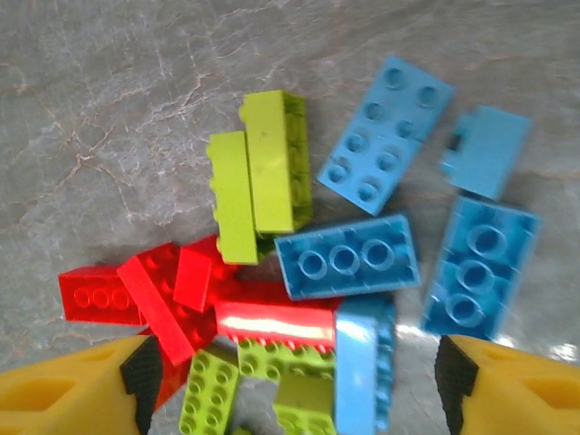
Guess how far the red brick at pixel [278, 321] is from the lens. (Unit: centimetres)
Close to 19.0 cm.
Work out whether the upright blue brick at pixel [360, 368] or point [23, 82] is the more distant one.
My answer is point [23, 82].
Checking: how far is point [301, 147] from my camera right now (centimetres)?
I'd estimate 19.8 cm.
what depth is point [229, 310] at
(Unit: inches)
Around 7.8 in.
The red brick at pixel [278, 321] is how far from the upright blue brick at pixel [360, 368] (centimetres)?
About 4.4 cm apart.
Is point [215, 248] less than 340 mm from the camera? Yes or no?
Yes
